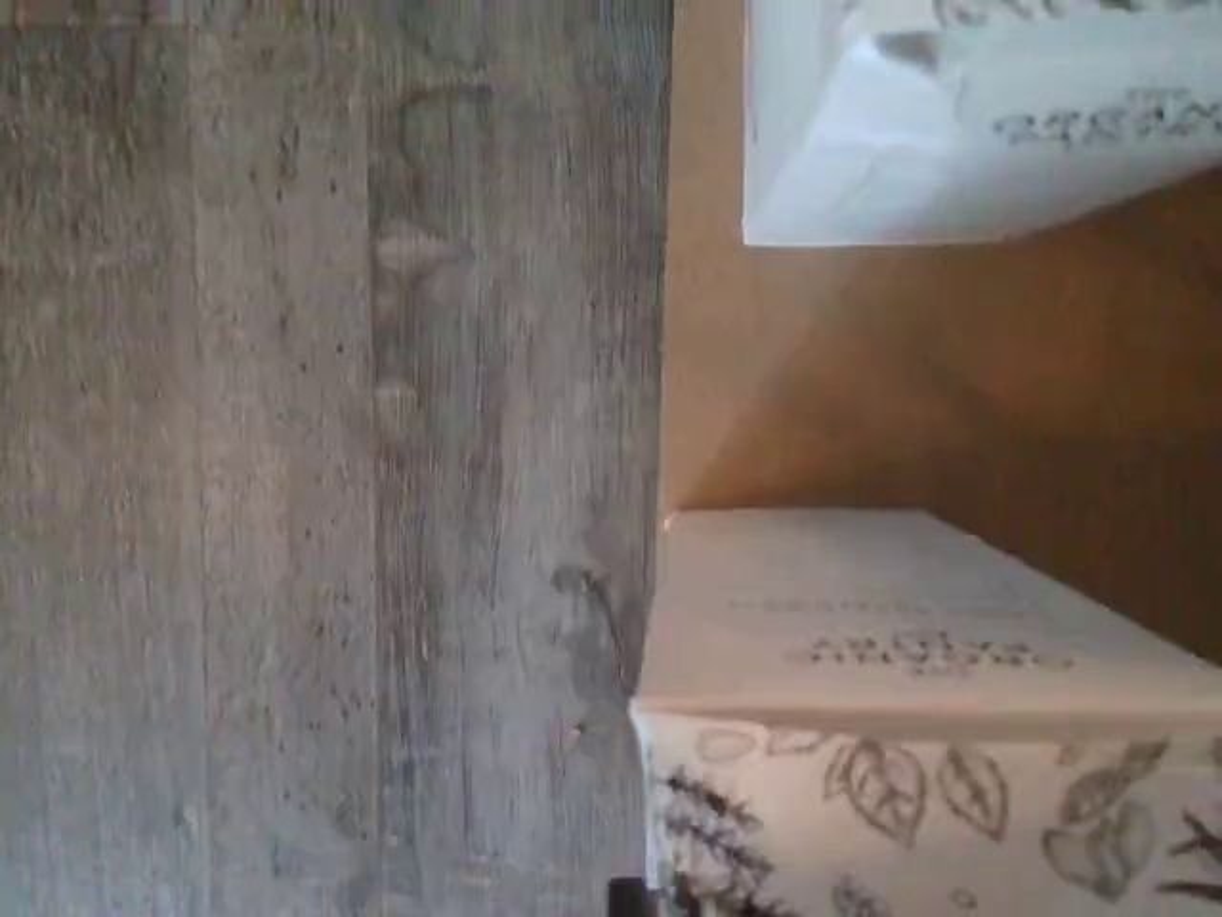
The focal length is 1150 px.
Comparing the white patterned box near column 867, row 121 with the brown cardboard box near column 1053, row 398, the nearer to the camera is the white patterned box.
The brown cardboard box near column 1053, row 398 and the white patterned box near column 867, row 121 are 7 inches apart.
